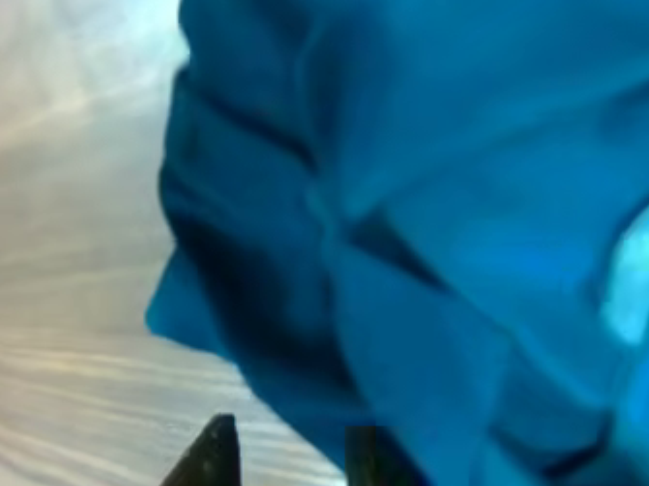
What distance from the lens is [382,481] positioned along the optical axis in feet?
0.238

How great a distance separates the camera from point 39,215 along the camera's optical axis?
14.75 inches

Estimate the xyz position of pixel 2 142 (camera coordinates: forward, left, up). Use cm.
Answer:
(37.6, 19.7, 6.2)

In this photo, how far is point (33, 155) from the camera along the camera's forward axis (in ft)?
1.189

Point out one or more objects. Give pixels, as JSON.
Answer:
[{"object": "garment", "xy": [527, 161]}]

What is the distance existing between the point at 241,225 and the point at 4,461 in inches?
14.65

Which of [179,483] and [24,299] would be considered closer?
[179,483]

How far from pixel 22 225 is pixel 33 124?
0.228 feet

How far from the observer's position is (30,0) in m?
0.328

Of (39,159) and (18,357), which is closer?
(39,159)

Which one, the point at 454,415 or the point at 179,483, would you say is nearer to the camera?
the point at 179,483

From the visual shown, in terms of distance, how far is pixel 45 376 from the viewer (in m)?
0.422

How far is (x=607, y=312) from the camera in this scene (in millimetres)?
181

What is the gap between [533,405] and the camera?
0.199 m

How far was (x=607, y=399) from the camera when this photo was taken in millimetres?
187

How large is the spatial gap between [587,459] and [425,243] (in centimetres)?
8.3

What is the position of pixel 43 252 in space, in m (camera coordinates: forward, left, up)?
(0.382, 0.173, -0.006)

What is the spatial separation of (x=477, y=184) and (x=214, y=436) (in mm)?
129
